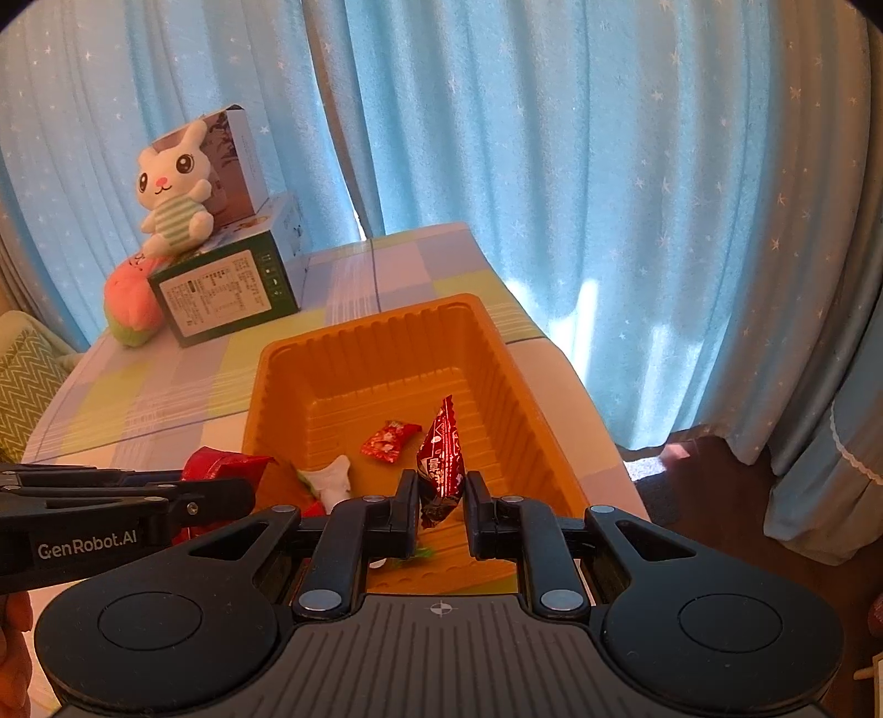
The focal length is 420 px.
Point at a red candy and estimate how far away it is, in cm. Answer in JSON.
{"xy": [384, 447], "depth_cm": 32.7}
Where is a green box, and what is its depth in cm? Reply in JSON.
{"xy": [246, 275], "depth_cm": 49.7}
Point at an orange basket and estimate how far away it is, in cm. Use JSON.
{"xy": [326, 387], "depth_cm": 39.9}
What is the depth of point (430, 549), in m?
0.265
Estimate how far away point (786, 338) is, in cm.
76.7
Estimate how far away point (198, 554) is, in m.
0.065
